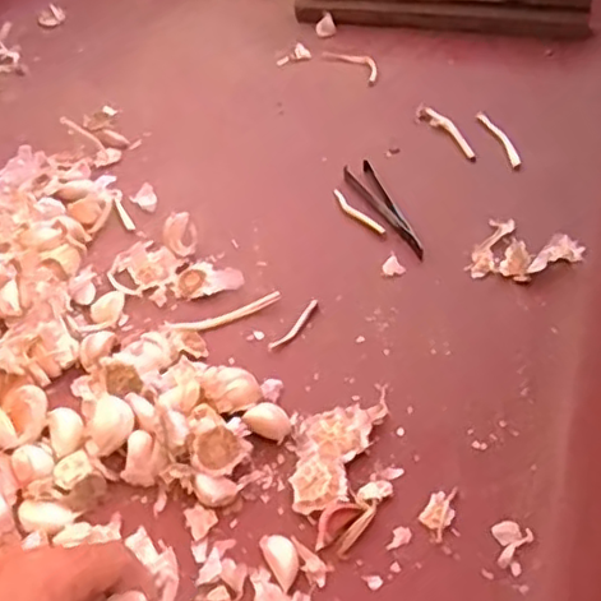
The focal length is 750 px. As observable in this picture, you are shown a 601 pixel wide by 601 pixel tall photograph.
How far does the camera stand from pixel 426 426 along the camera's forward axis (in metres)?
0.432

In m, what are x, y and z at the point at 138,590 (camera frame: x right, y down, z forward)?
(-0.072, 0.129, 0.342)

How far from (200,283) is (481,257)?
0.196 metres

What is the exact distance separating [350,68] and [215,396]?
1.371 feet

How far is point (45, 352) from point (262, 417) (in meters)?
0.147

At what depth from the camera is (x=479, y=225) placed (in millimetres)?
544

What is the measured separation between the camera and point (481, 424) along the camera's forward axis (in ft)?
1.410

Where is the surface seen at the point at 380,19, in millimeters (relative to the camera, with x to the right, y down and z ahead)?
(85, -295, 772)

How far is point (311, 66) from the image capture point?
0.736 meters

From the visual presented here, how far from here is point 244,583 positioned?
378 millimetres

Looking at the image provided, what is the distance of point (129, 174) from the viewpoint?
2.061 feet

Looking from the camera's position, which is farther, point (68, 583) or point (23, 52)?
point (23, 52)

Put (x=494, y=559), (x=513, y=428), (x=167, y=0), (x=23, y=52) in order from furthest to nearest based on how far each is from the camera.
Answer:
(x=167, y=0), (x=23, y=52), (x=513, y=428), (x=494, y=559)

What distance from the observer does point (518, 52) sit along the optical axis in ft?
2.353

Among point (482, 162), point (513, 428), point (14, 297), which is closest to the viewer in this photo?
point (513, 428)

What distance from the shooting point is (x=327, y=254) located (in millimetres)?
534

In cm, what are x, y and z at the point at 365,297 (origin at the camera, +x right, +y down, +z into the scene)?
(4.4, -0.2, 50.2)

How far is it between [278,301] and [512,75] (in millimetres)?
353

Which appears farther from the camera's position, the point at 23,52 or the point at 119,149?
the point at 23,52

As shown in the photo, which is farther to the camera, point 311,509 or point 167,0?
point 167,0

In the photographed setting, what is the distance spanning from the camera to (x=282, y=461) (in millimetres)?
423

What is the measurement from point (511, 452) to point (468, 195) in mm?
225

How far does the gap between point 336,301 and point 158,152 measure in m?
0.245
